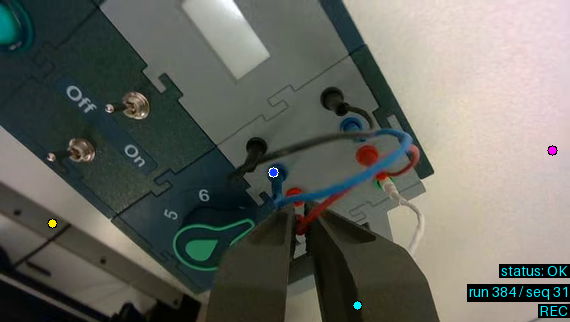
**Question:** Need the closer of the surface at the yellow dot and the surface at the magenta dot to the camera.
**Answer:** surface at the magenta dot

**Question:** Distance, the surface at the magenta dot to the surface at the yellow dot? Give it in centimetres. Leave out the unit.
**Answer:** 64.5

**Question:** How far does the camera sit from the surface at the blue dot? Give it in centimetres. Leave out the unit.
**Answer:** 19.2

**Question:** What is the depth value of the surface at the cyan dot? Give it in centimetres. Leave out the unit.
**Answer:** 7.0

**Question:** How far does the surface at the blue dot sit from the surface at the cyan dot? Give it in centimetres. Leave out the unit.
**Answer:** 12.7

